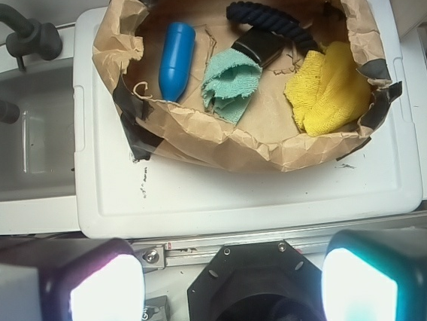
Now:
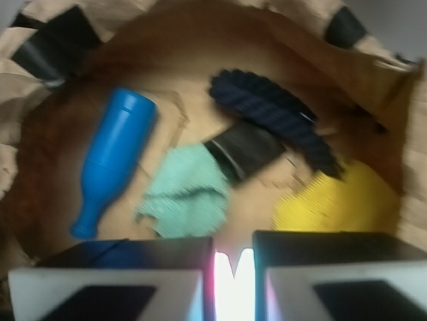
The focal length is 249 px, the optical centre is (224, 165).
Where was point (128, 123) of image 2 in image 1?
[182, 40]
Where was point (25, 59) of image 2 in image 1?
out of view
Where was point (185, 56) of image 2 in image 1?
[206, 1]
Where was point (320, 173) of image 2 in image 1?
[309, 51]
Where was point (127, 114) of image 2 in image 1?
[180, 34]
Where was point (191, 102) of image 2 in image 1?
[215, 29]
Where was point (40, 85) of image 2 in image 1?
[145, 8]
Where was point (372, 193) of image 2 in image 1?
[343, 52]
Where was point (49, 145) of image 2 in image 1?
[130, 73]
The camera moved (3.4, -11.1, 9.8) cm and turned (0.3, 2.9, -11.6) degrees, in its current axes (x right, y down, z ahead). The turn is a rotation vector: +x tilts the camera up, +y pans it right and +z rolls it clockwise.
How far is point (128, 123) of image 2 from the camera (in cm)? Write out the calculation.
In image 1: (182, 40)
Lens distortion: small
With the camera's turn undone = (182, 40) rotated by (-0.3, -2.9, 11.6) degrees = (195, 34)
Shift in y = 34 - 123 = -89 px
Pixels from centre = 34 - 165 = -131 px
Depth = (focal length * move down - pixels from centre * move ahead) / shift = (249 * (-11.1) - (-131) * 9.8) / (-89) = (-2763.9 - (-1283.8)) / (-89) = -1480.1 / (-89) = 16.6 cm
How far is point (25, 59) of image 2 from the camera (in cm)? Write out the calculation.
In image 1: out of view, so can't triangulate
Estimated depth ≈ 10.1 cm
